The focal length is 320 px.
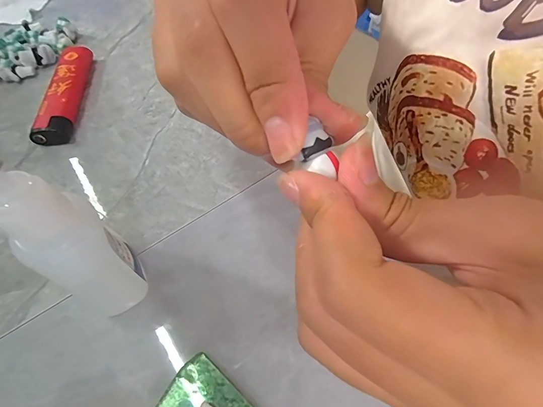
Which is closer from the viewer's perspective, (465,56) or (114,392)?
(114,392)

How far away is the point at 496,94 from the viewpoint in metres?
0.166

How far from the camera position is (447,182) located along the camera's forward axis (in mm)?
204

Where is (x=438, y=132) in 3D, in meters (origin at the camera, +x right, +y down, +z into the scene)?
(0.102, -0.043, 0.194)

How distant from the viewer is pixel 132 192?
6.18 inches

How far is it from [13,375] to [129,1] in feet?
0.890

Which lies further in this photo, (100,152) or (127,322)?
(100,152)

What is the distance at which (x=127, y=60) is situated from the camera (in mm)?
216

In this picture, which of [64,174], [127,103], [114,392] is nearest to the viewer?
[114,392]

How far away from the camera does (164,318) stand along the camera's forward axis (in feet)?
0.413

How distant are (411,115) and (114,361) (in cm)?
20.5

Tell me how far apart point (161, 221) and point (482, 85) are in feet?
0.596

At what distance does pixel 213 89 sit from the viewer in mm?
88

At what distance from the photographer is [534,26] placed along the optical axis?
14.6cm

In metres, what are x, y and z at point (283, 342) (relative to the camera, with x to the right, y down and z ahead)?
(0.004, 0.052, 0.120)

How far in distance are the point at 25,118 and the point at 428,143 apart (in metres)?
0.246

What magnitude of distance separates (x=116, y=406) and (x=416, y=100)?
21.3 cm

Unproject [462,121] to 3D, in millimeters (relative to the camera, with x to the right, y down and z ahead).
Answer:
(111, -48, 185)

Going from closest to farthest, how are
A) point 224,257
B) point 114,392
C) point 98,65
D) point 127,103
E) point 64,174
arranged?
point 114,392 < point 224,257 < point 64,174 < point 127,103 < point 98,65

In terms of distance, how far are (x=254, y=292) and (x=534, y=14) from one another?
0.579 ft

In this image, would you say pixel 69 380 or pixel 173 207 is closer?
pixel 69 380

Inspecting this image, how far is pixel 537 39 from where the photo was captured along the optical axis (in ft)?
0.482

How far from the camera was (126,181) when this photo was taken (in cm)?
16.1
